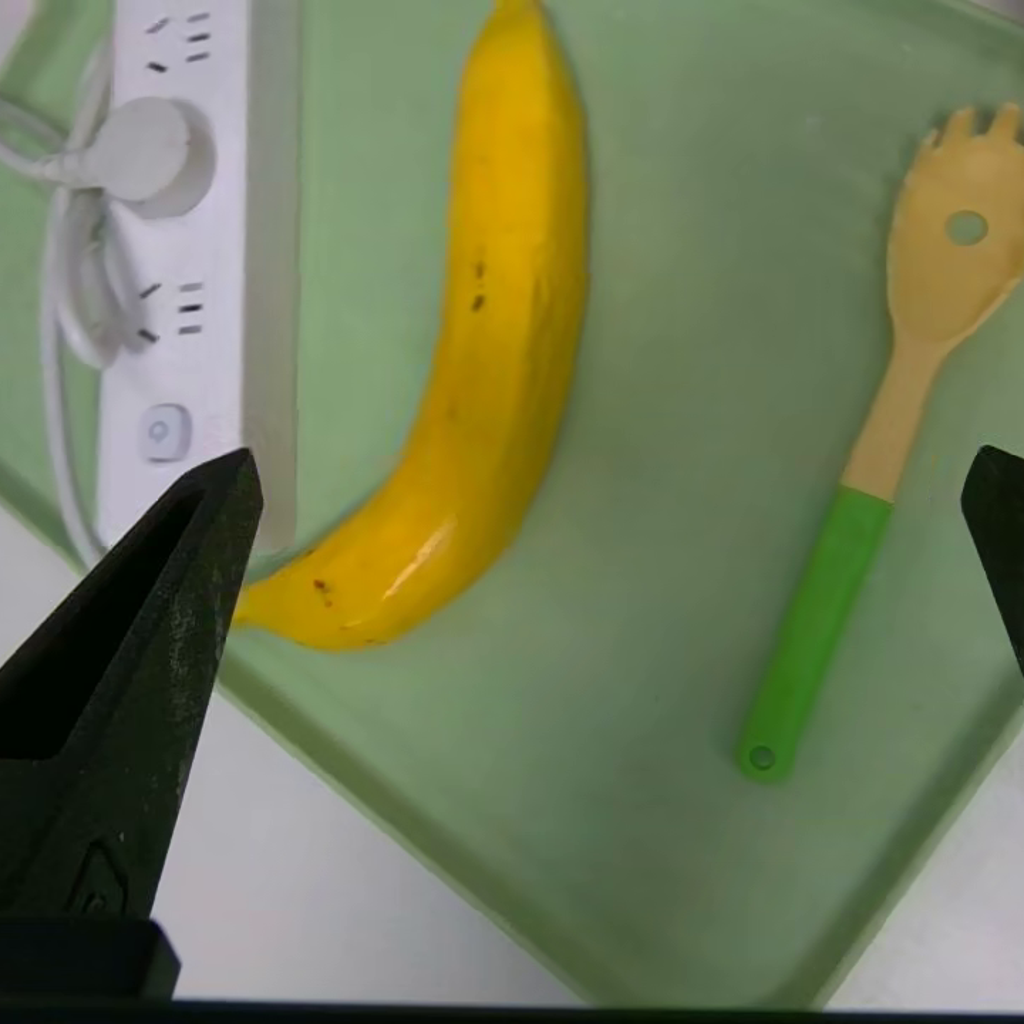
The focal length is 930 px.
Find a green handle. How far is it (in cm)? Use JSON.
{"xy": [846, 545], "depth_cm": 22.6}
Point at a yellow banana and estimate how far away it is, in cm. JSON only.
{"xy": [430, 531], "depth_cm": 23.3}
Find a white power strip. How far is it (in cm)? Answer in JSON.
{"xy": [196, 386], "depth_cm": 26.1}
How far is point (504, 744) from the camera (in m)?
0.258
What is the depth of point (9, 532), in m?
0.315
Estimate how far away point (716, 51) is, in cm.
26.2
